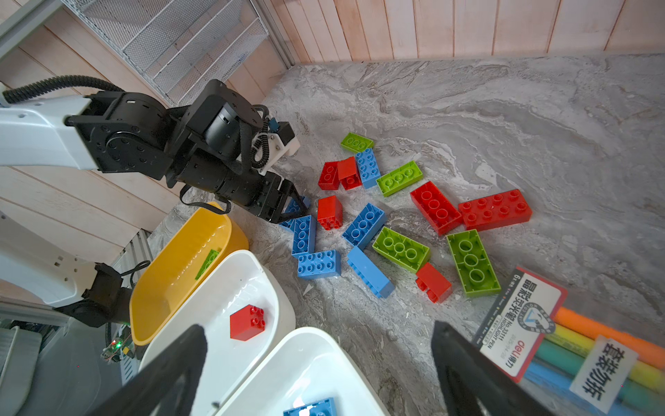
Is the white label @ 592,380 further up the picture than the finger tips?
No.
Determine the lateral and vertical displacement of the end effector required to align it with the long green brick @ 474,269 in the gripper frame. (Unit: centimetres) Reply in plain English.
Move 17.2 cm to the right and 8.3 cm down.
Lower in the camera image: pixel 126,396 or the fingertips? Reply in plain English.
In the camera image, pixel 126,396 appears lower than the fingertips.
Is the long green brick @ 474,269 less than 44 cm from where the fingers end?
yes
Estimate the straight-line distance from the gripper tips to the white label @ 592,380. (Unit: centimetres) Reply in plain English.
About 24.5 cm from the white label @ 592,380.
